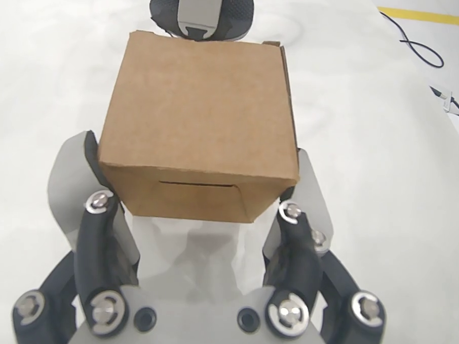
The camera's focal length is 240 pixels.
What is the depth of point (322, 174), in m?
0.183
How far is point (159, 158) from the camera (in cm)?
9.0
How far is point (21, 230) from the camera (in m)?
0.151
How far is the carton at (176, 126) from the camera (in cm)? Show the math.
Real size ≈ 7.8 cm
Endpoints: (105, 119), (295, 138)
Size in pixels = √((295 - 105)² + (138 - 119)²) = 191 px
Distance = focal length · real size / size in pixels = 240 · 7.8 / 191 = 9.8 cm
